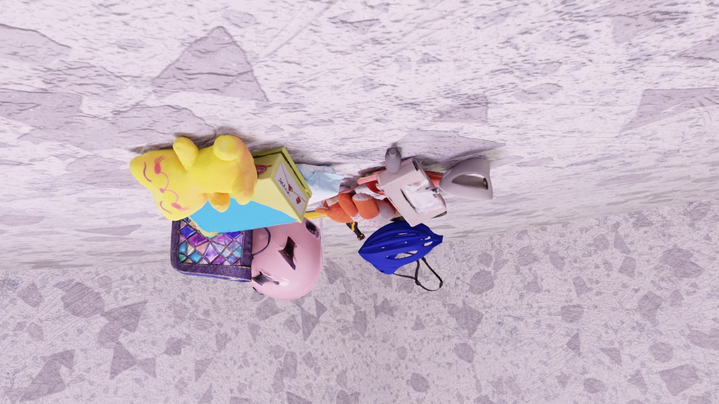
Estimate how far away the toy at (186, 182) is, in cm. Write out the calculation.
Opposite edges: (137, 180), (253, 158)
True size ≈ 18.6 cm
Size in pixels = √((253 - 137)² + (180 - 158)²) = 118 px
Focal length ≈ 520 px
Distance = focal length · true size / size in pixels = 520 · 18.6 / 118 = 82.0 cm
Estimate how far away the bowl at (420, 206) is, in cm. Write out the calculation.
Opposite edges: (391, 202), (445, 202)
True size ≈ 14.7 cm
Size in pixels = 445 - 391 = 54 px
Distance = focal length · true size / size in pixels = 520 · 14.7 / 54 = 141.6 cm
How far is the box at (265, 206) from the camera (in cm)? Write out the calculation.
Opposite edges: (189, 215), (311, 195)
True size ≈ 22.0 cm
Size in pixels = √((311 - 189)² + (215 - 195)²) = 124 px
Distance = focal length · true size / size in pixels = 520 · 22.0 / 124 = 92.3 cm
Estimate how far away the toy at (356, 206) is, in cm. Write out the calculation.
Opposite edges: (323, 203), (397, 212)
True size ≈ 17.4 cm
Size in pixels = √((397 - 323)² + (212 - 203)²) = 75 px
Distance = focal length · true size / size in pixels = 520 · 17.4 / 75 = 120.6 cm
